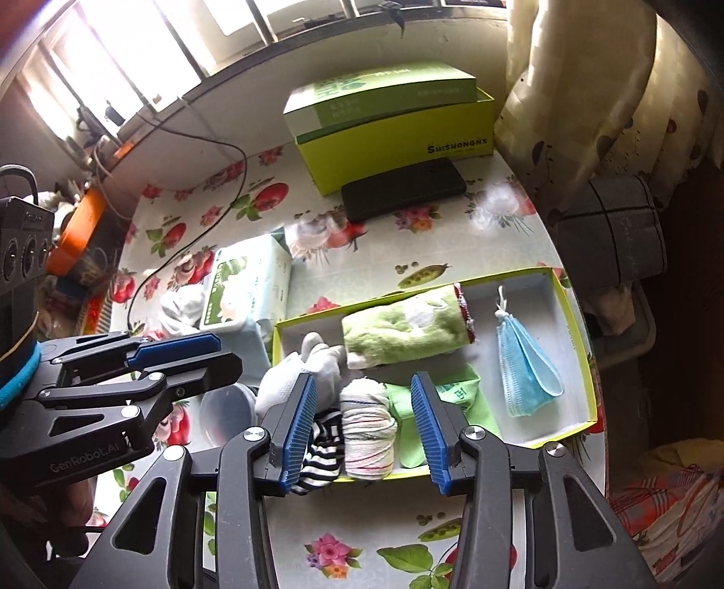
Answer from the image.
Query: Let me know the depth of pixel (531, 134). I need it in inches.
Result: ~11.3 inches
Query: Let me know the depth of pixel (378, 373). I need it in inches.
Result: ~10.0 inches
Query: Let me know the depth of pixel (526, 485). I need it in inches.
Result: ~2.5 inches
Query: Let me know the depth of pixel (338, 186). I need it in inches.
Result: ~14.9 inches
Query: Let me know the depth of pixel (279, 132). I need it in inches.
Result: ~17.8 inches
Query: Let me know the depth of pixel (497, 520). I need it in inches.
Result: ~1.7 inches
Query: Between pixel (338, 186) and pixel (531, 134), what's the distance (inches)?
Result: ~11.9 inches
